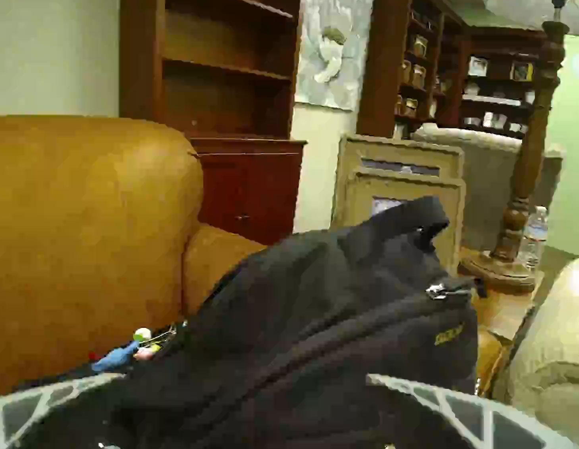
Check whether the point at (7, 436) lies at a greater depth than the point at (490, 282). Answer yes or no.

no

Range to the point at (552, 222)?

4.06 metres

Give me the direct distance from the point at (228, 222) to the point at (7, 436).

1.86 metres

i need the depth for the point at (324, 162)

3.15 metres

